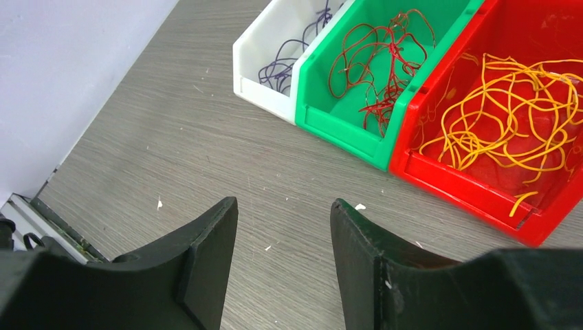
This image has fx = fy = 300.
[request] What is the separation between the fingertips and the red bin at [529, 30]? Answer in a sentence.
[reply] I'd put it at 27.6 cm.
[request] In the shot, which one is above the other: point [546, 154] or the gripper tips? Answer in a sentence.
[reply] Point [546, 154] appears above the gripper tips in the shot.
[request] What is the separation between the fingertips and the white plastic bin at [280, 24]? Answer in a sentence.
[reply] I'd put it at 32.9 cm.
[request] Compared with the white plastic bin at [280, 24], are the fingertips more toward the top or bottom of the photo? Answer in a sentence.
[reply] The fingertips are closer to the bottom edge than the white plastic bin at [280, 24].
